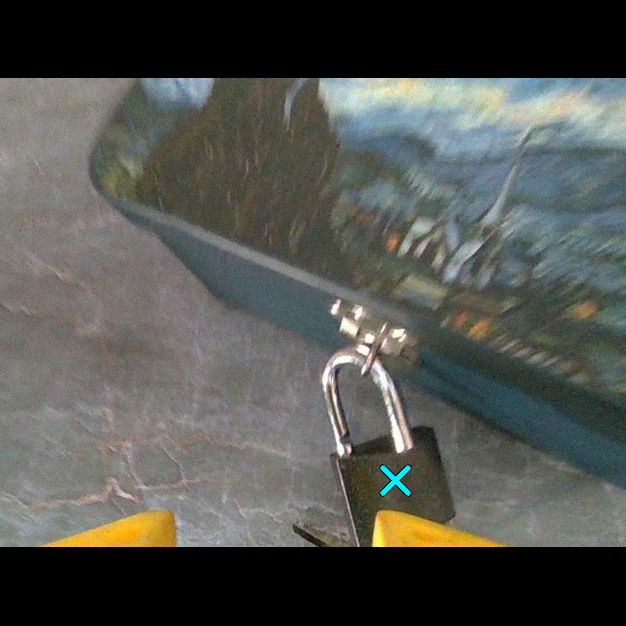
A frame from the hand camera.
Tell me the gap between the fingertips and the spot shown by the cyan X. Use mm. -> I'd put it at 47 millimeters.
